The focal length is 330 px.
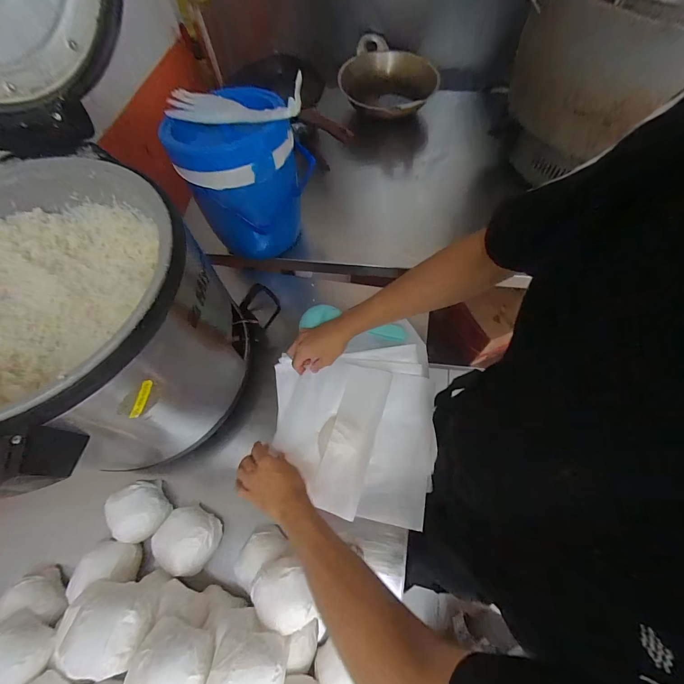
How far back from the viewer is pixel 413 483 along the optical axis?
54.0 cm

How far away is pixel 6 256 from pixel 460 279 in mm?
618

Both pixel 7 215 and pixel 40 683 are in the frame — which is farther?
pixel 7 215

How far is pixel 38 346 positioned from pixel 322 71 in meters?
1.173

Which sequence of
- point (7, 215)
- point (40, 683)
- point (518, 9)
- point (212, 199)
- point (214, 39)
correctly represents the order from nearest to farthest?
point (40, 683) → point (7, 215) → point (212, 199) → point (518, 9) → point (214, 39)

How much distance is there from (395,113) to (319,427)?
33.42 inches

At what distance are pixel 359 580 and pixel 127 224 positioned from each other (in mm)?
561

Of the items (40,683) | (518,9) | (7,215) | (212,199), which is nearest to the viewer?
(40,683)

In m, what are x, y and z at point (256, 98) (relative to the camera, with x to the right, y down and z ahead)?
(-0.154, -0.441, 0.593)

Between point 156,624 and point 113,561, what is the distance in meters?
0.149

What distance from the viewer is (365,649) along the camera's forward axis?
0.865ft

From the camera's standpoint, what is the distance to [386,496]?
0.530 metres

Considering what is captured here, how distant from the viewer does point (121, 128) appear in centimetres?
92.8

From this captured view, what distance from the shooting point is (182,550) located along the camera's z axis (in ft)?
1.525

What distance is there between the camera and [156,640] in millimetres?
374

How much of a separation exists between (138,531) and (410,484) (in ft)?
1.403

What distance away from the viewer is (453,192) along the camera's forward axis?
0.905 metres

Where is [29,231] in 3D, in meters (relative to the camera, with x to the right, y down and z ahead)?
(-0.448, -0.158, 0.468)

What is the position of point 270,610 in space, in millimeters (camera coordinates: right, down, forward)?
(-90, 336, 410)

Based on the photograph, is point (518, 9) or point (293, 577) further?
point (518, 9)

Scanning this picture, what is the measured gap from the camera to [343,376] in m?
0.603

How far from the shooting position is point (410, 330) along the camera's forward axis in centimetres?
64.2
